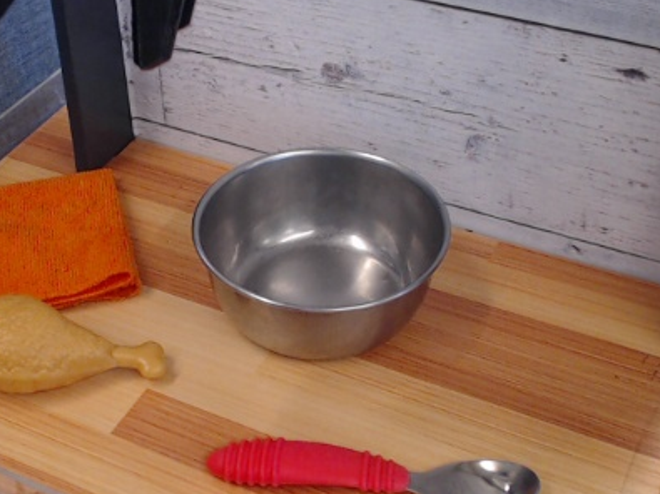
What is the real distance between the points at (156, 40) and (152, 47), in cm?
0.3
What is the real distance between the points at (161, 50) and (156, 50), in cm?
0.1
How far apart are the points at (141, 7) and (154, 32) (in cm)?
0.9
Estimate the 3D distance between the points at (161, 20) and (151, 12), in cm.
0.4
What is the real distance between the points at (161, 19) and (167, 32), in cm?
0.5
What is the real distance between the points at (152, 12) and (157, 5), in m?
0.003
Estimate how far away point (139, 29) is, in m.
0.293
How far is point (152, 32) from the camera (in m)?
0.293
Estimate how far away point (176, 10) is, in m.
0.287
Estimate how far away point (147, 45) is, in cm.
29.7
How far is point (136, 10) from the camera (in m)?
0.288
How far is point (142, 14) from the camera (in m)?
0.288
